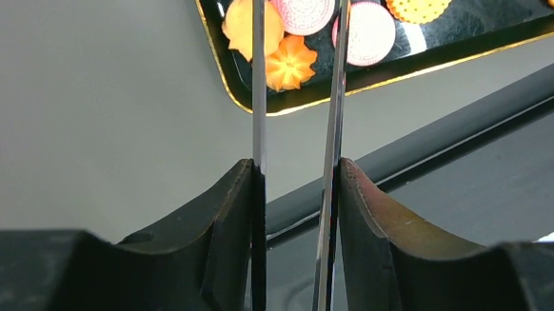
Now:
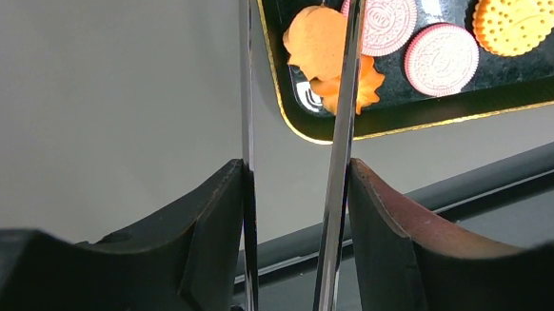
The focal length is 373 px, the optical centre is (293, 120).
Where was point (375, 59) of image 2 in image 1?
[305, 38]
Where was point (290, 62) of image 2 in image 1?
[230, 46]
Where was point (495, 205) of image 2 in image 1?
[439, 164]
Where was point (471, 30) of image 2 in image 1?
[385, 5]
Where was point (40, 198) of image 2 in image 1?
[19, 199]
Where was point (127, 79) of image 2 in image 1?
[90, 78]
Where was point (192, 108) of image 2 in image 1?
[151, 100]
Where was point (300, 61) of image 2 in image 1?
[238, 44]
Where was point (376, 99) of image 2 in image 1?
[312, 73]
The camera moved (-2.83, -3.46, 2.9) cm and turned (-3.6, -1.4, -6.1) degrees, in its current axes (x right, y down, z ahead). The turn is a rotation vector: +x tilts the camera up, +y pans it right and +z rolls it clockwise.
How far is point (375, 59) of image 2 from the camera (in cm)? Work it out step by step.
Match in image 1: (305, 38)
Lens distortion: small
With the camera's turn undone = (305, 38) rotated by (3.6, 1.4, 6.1) degrees = (324, 15)
Parallax in x = 324 - 375 = -51 px
Pixels from centre = 324 - 293 = 31 px
Depth = (focal length × move right - pixels from centre × move ahead) / parallax = (373 × (-2.83) - 31 × 2.9) / (-51) = (-1055.59 - 89.9) / (-51) = -1145.49 / (-51) = 22.5 cm
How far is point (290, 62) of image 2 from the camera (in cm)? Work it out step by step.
Match in image 1: (230, 46)
Lens distortion: small
With the camera's turn undone = (230, 46) rotated by (3.6, 1.4, 6.1) degrees = (248, 16)
Parallax in y = 16 - 62 = -46 px
Pixels from centre = 16 - 120 = -104 px
Depth = (focal length × move down - pixels from centre × move ahead) / parallax = (373 × (-3.46) - (-104) × 2.9) / (-46) = (-1290.58 - (-301.6)) / (-46) = -988.98 / (-46) = 21.5 cm
